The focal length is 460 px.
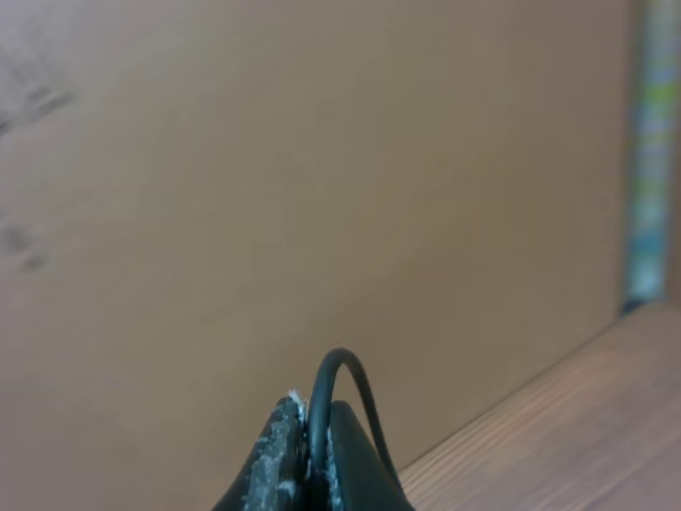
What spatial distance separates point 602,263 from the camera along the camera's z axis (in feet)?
2.25

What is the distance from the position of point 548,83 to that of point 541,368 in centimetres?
43.0

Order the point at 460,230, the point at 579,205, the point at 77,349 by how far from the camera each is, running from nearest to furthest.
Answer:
the point at 77,349 < the point at 460,230 < the point at 579,205

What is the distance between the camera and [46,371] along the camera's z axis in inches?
15.59

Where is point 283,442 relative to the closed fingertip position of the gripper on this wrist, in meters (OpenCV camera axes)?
(-0.006, -0.005, -0.023)

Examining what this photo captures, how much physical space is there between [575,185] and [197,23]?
19.09 inches

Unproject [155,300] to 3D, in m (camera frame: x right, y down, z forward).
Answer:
(-0.169, 0.041, 0.413)

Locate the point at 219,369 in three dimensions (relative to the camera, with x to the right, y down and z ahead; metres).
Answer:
(-0.126, 0.118, 0.473)

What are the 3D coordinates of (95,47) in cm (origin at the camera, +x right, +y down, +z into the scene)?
(-17.1, -14.5, 31.2)

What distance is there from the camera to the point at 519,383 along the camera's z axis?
0.71 meters

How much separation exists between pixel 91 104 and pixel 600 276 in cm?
69.2

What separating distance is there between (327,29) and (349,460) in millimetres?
375

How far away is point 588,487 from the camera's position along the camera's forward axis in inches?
22.57

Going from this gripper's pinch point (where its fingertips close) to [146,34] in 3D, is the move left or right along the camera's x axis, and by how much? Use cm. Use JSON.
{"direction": "left", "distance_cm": 13.5}

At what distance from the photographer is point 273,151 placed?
40.3cm

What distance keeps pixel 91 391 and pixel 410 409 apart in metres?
0.40

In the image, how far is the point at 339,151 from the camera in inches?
16.97

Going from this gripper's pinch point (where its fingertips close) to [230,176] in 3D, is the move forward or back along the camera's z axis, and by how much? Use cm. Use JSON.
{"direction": "forward", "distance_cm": 30.1}

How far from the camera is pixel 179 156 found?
0.37 m

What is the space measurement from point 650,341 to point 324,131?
1.961 ft

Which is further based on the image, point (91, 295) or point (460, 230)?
point (460, 230)

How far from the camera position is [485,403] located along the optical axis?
2.293 ft

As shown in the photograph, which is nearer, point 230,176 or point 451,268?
point 230,176

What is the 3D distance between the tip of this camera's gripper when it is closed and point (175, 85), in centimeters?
32.2

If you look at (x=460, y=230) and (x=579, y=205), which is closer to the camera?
(x=460, y=230)

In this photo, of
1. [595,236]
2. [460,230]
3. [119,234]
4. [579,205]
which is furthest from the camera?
[595,236]

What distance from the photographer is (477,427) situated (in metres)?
0.68
